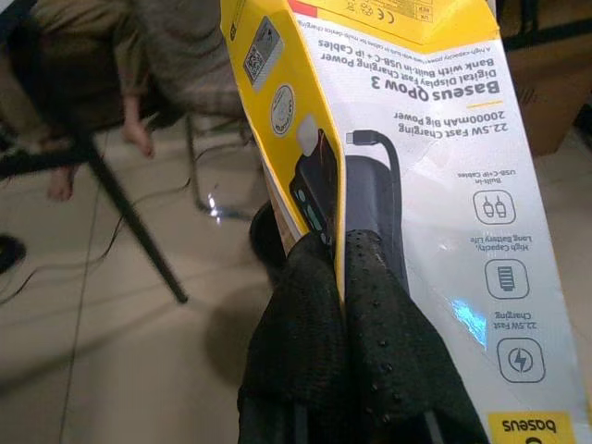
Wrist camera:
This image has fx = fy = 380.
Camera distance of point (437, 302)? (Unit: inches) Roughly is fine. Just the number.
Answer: 4
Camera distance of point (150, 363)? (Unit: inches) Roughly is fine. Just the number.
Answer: 34
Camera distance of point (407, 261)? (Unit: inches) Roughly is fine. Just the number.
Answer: 4
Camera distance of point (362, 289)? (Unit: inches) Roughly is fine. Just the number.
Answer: 3
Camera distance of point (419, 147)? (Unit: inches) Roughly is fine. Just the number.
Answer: 5
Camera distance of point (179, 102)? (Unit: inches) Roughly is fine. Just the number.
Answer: 34
